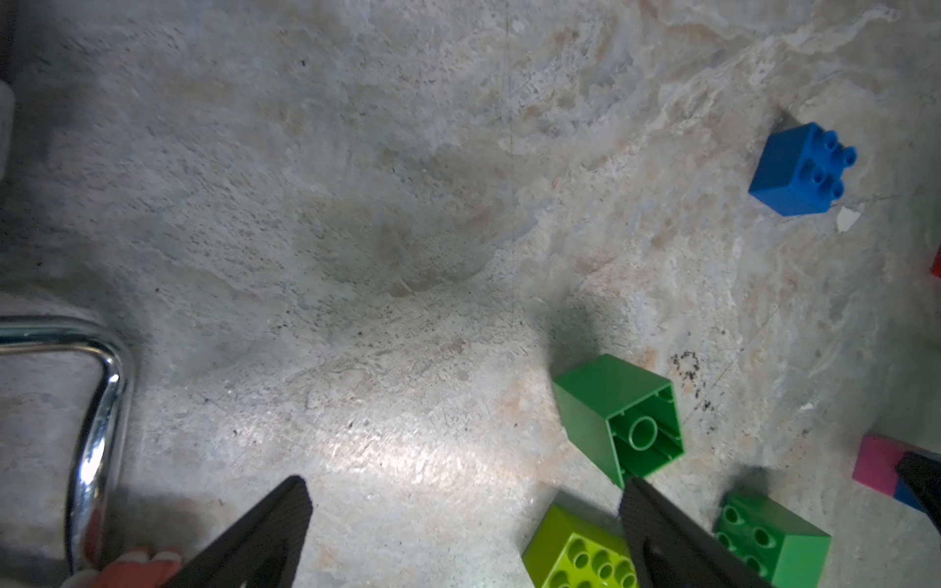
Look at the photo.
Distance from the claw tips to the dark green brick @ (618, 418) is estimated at 7.4 centimetres.
